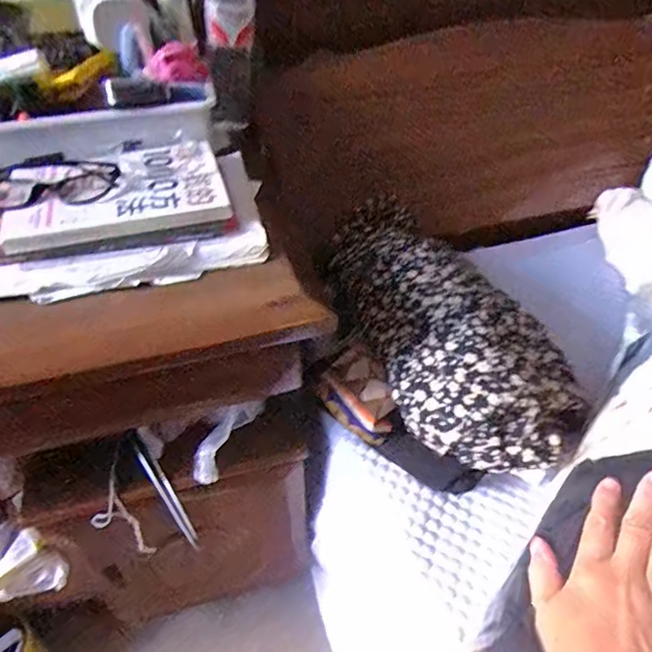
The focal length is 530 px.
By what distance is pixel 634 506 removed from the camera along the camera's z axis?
39.1 cm

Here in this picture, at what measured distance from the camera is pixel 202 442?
55.9 cm

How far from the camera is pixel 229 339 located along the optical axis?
45.0 cm

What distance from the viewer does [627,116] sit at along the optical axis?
94.0 cm

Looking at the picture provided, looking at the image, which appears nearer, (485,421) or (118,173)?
(485,421)

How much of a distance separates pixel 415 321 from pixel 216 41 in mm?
431

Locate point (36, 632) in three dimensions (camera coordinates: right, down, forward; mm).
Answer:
(-446, 471, 813)

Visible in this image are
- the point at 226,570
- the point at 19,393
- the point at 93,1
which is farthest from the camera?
the point at 226,570

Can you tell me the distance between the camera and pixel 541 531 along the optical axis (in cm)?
42.5

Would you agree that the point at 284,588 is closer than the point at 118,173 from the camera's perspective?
No

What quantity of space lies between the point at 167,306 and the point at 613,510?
1.293 feet

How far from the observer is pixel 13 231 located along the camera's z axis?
470 mm

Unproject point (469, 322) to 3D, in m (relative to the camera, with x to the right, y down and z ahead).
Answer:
(0.144, -0.003, 0.530)

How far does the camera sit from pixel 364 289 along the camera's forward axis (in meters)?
0.635

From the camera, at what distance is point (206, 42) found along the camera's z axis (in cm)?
66.1

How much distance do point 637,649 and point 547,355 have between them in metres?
0.284

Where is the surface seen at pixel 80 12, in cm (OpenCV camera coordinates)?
(-28.4, -36.2, 61.1)

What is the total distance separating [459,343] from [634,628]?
0.263 m

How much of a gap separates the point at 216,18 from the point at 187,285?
38.2 cm

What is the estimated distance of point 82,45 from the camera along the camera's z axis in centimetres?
63.6

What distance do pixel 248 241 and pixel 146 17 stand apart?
1.149ft

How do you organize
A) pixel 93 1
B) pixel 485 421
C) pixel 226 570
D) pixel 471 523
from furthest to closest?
pixel 226 570
pixel 93 1
pixel 471 523
pixel 485 421

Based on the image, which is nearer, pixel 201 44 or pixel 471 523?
pixel 471 523
